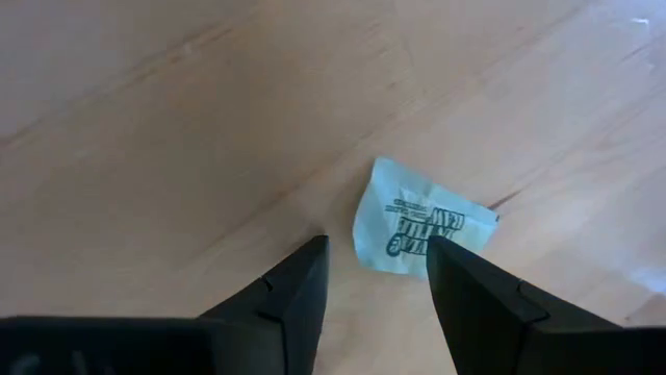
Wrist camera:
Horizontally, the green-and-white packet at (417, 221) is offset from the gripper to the right.
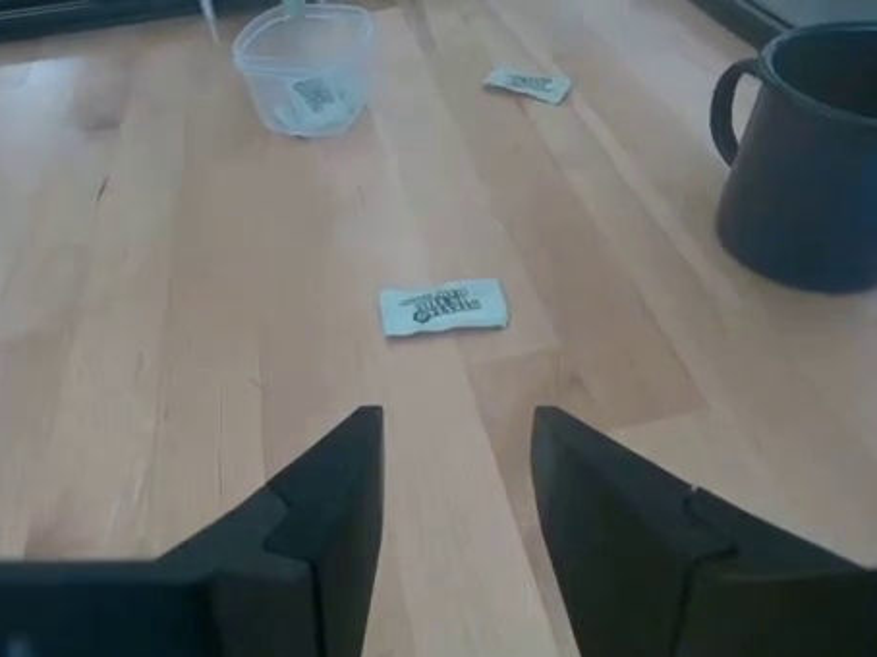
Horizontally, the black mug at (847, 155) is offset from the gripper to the right.
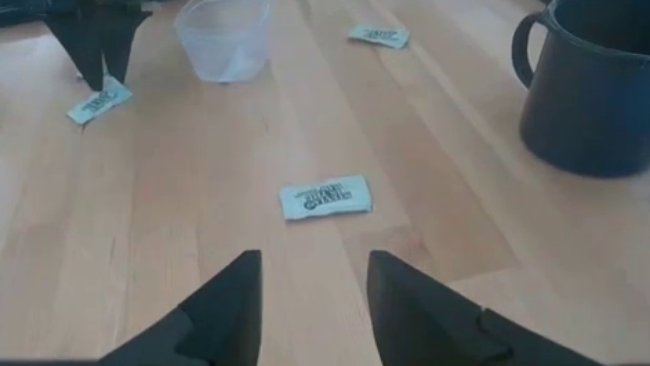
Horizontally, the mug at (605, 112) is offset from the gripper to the right.
